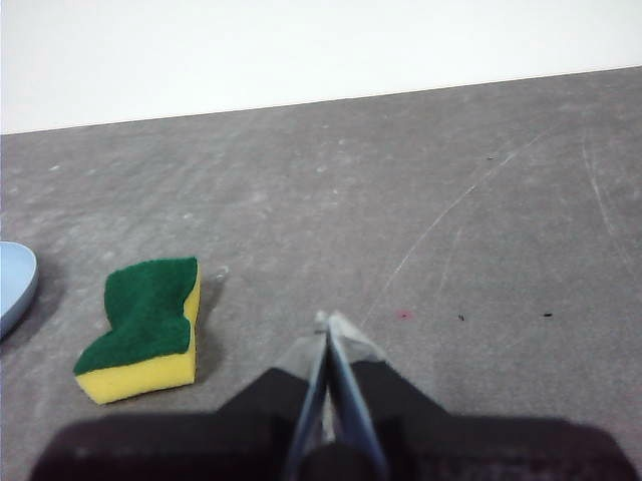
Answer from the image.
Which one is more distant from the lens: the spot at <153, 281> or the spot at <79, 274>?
spot at <79, 274>

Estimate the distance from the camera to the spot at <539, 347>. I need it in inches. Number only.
10.5

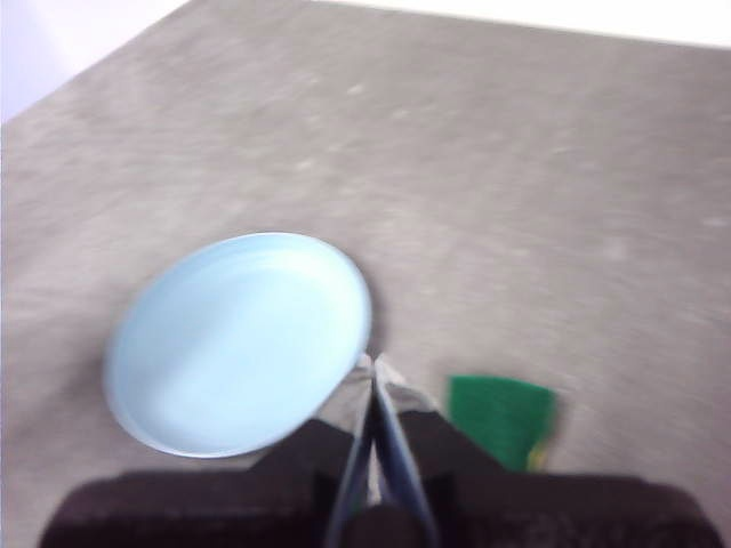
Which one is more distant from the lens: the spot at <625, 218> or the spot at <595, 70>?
spot at <595, 70>

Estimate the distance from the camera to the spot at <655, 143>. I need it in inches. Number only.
19.5

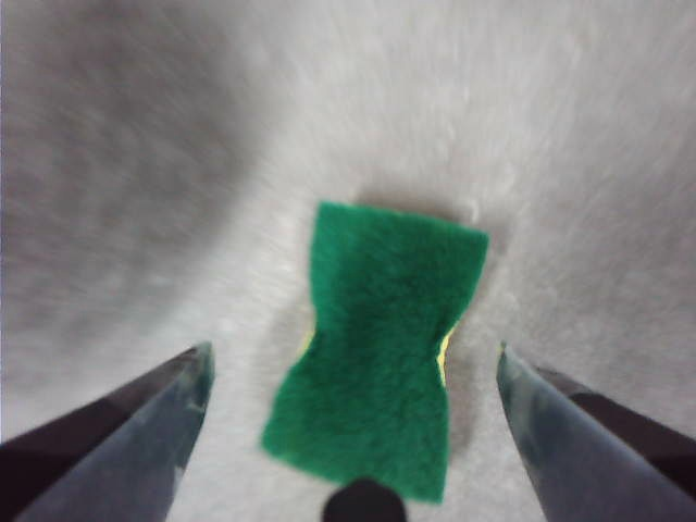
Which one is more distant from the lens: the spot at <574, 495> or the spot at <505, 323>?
spot at <505, 323>

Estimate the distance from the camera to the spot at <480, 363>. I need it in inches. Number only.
8.1

